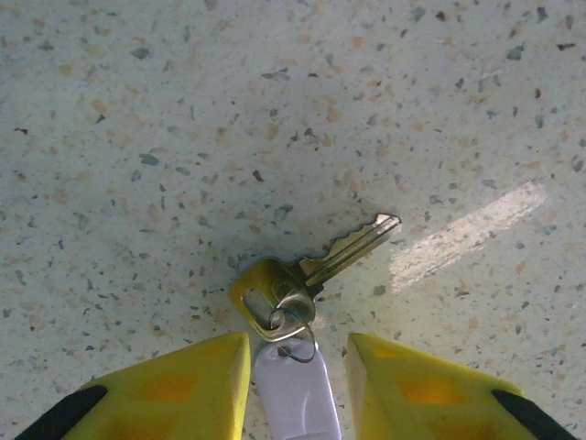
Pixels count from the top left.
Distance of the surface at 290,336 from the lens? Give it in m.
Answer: Approximately 0.107 m
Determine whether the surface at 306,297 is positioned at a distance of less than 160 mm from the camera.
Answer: Yes
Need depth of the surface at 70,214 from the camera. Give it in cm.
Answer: Approximately 10.0 cm
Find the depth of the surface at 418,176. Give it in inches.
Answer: Approximately 3.8 in
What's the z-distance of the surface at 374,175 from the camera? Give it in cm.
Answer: Approximately 9.6 cm
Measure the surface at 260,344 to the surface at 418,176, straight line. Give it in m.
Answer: Approximately 0.068 m
